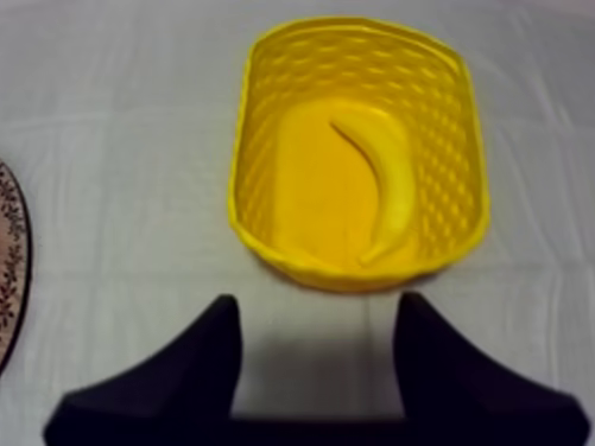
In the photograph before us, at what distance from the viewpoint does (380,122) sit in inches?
16.83

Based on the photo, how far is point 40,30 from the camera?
475 millimetres

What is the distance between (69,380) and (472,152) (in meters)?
0.373

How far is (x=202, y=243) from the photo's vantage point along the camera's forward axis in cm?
38.7

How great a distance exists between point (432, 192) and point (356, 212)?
6.8 centimetres

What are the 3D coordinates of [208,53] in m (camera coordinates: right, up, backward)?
(-0.096, 0.178, -0.458)

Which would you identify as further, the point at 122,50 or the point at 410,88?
the point at 122,50

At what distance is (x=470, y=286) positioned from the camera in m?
0.378

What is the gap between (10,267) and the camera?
36.3 centimetres

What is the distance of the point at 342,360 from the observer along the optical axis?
355 mm

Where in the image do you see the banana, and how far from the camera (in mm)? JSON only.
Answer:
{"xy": [387, 178], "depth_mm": 405}

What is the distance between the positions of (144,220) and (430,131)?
26.5 centimetres

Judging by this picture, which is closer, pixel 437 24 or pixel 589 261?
pixel 589 261

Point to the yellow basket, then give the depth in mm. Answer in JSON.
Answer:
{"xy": [454, 154], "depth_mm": 353}

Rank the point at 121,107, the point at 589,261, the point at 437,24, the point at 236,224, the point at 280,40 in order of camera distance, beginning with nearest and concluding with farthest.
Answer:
the point at 236,224, the point at 280,40, the point at 589,261, the point at 121,107, the point at 437,24

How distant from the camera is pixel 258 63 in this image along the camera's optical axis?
0.348 meters

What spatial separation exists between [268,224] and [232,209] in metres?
0.103

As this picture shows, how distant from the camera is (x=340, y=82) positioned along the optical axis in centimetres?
41.1

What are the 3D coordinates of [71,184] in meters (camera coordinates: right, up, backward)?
(-0.217, 0.037, -0.404)
